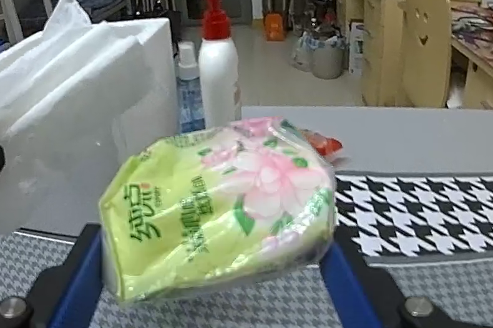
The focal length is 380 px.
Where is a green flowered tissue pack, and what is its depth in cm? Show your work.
Position in the image: (220, 200)
Edges: (104, 232), (333, 181)
Size in pixels = sqrt((333 - 104)^2 + (232 - 181)^2) = 235 px
Actual size: about 7.1 cm
Depth = focal length * actual size / size in pixels = 380 * 7.1 / 235 = 11.5 cm
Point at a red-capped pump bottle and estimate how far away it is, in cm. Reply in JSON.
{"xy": [217, 63], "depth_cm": 35.5}
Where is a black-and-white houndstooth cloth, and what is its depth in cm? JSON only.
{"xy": [463, 206], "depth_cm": 32.3}
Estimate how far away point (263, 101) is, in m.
2.294
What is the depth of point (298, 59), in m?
2.676
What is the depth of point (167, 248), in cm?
10.5
